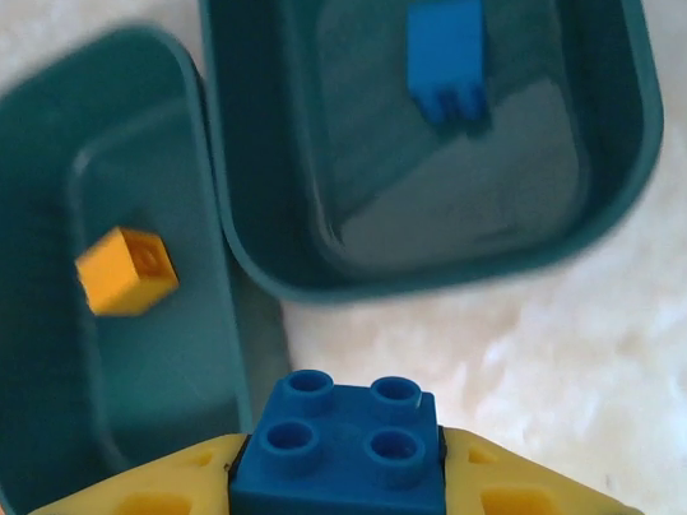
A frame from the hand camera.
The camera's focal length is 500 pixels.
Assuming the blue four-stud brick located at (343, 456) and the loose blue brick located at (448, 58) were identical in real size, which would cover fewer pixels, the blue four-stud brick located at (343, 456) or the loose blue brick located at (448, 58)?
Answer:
The loose blue brick
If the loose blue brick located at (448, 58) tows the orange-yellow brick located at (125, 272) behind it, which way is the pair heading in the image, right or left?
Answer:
Right
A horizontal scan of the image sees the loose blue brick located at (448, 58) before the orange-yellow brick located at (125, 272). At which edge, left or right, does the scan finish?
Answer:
Left
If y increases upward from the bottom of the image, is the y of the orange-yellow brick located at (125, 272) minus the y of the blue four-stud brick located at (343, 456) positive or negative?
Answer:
Positive
